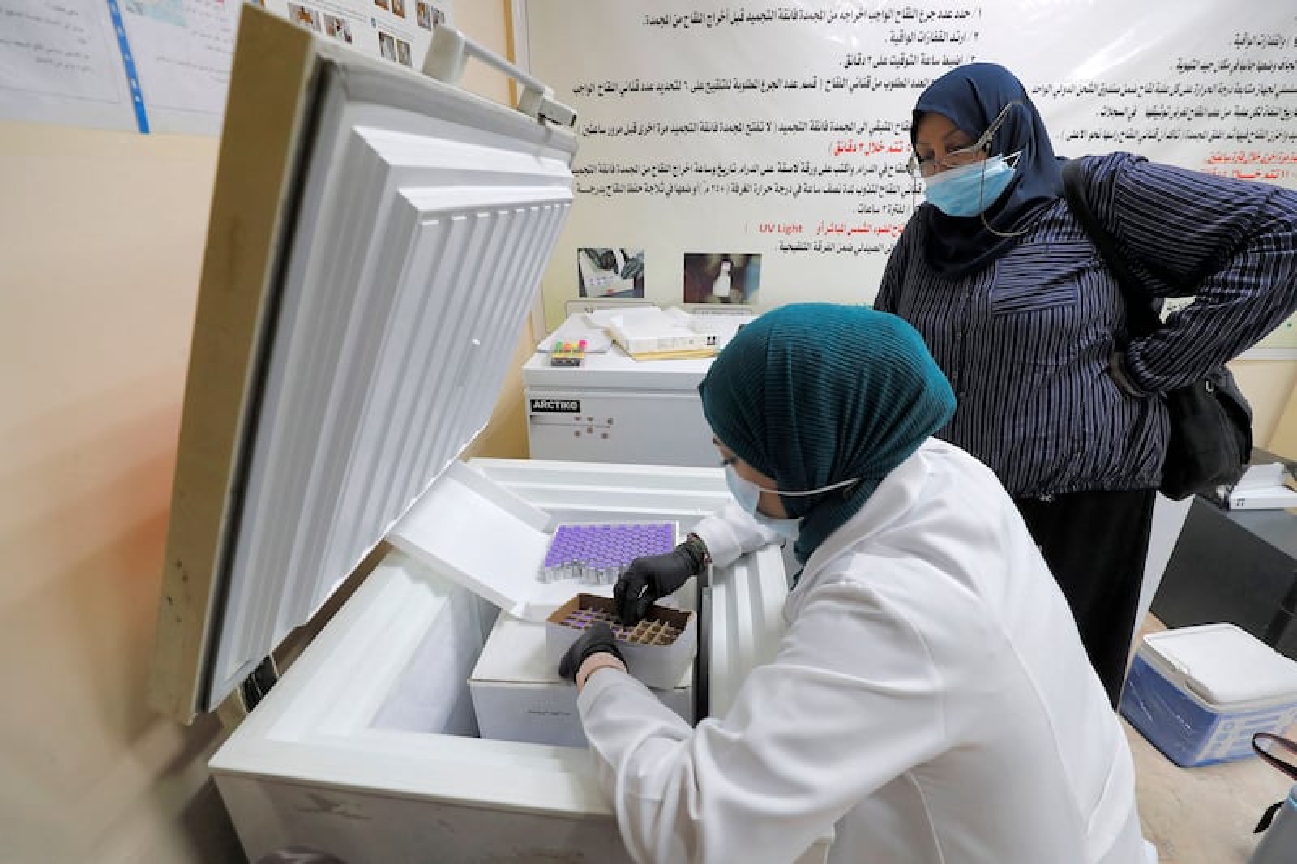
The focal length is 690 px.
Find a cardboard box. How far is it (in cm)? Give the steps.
Position in the image: (539, 689)
Edge pixels: (469, 678), (693, 714)
Span in pixels = √((693 - 469)² + (714 - 678)²) = 227 px
Physical span ≈ 25.0 cm
Depth = focal length · physical span / span in pixels = 690 · 25.0 / 227 = 76.0 cm
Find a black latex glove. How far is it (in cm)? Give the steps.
Position in the image: (654, 581)
Edge pixels: (616, 608), (696, 548)
Span in pixels = √((696 - 616)² + (608 - 548)²) = 100 px
Physical span ≈ 11.6 cm
Depth = focal length · physical span / span in pixels = 690 · 11.6 / 100 = 80.0 cm
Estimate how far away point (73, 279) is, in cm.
53.7
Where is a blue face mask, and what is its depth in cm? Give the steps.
Position in the image: (753, 500)
Edge pixels: (730, 491), (855, 482)
Span in pixels = √((855 - 730)² + (491 - 482)²) = 125 px
Physical span ≈ 13.0 cm
Depth = focal length · physical span / span in pixels = 690 · 13.0 / 125 = 71.8 cm
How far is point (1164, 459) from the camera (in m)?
1.006
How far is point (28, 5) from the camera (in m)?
0.500
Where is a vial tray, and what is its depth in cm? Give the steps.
Position in the image: (636, 642)
Edge pixels: (548, 618), (696, 652)
Span in pixels = √((696 - 548)² + (652 - 618)²) = 152 px
Physical span ≈ 16.2 cm
Depth = focal length · physical span / span in pixels = 690 · 16.2 / 152 = 73.5 cm
